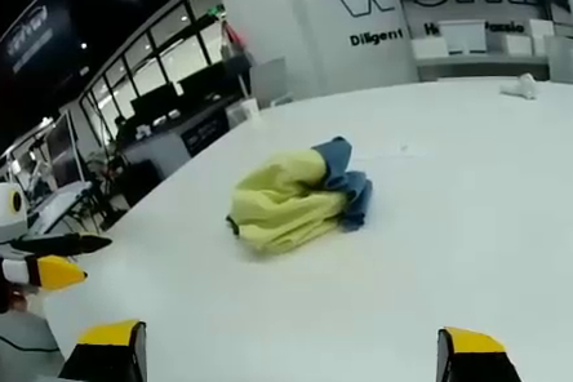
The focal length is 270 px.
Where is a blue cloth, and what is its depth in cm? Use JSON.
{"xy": [336, 151], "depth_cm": 33.9}
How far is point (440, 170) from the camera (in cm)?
38.4
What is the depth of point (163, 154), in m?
2.38
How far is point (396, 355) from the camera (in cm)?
19.0
